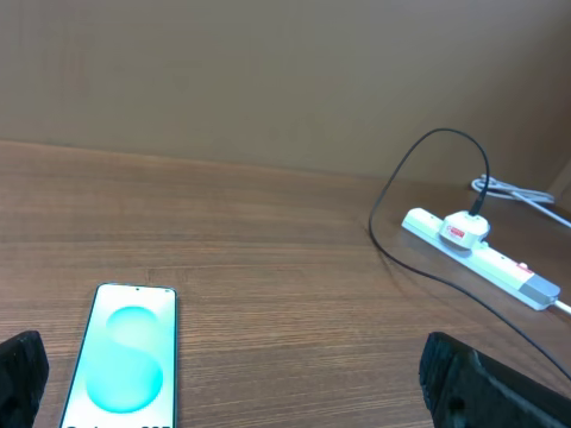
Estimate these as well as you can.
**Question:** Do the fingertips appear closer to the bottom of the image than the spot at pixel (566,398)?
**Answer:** No.

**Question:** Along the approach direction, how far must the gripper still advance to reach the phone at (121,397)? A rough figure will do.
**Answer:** Roughly 10 cm ahead of the tips.

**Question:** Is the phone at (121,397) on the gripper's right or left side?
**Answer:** Left, as far as I can tell.

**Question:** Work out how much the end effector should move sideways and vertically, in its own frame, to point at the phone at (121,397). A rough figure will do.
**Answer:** The gripper should go 8 cm left and 15 cm down.

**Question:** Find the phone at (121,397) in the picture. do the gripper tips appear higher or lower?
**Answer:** The gripper tips are higher in the picture.

